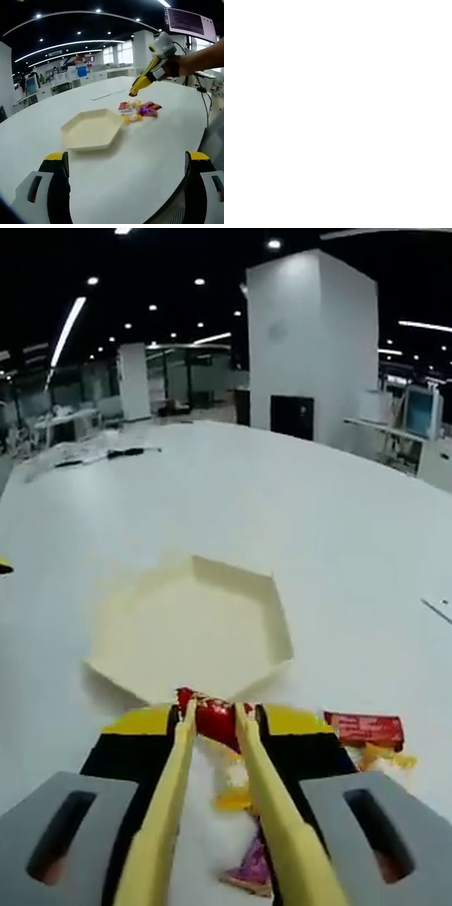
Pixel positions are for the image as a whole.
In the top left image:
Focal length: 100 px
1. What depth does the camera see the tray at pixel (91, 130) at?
334 mm
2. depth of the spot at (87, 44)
5397 mm
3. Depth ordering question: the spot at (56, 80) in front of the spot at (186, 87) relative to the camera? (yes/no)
no
